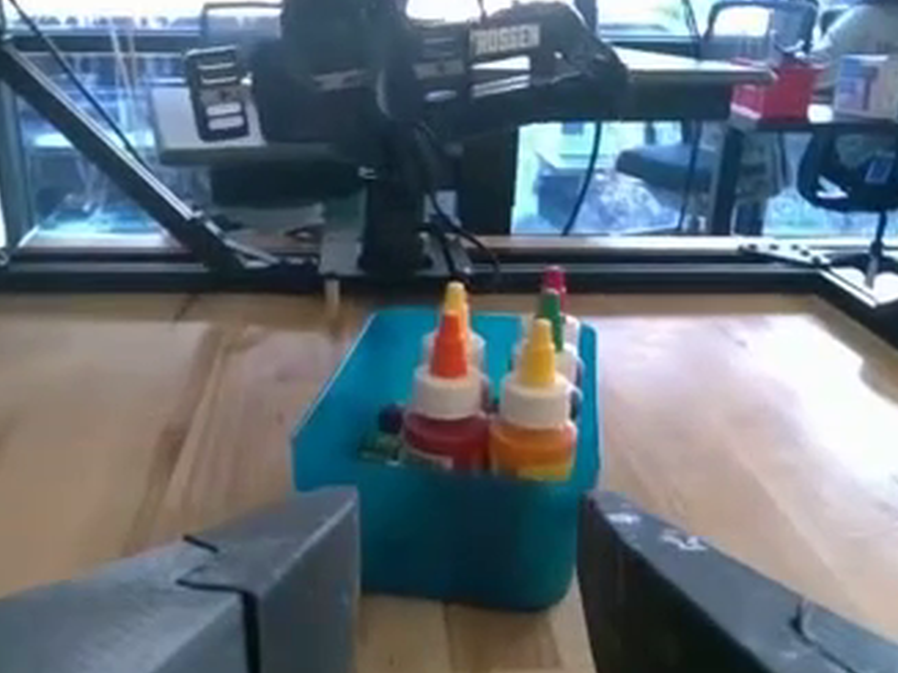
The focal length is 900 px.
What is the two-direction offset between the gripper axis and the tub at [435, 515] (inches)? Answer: Right: 0.2 in / down: 4.8 in.
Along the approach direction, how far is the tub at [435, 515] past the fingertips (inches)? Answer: 8.5 in.
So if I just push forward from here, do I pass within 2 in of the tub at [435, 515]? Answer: Nope.
